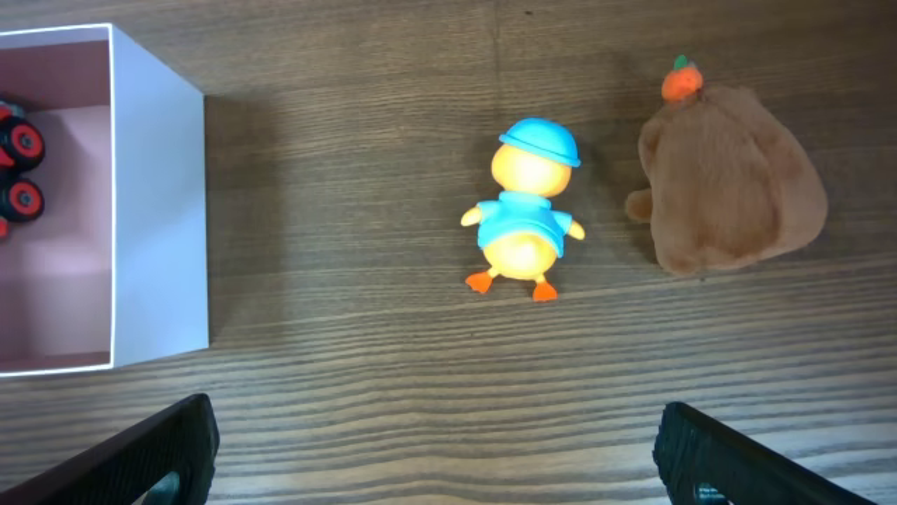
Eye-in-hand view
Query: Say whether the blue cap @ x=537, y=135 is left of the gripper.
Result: no
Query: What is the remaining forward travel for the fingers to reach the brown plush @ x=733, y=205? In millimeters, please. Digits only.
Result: 160
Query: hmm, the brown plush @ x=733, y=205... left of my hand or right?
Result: right
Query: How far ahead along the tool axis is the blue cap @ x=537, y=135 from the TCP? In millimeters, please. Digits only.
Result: 212
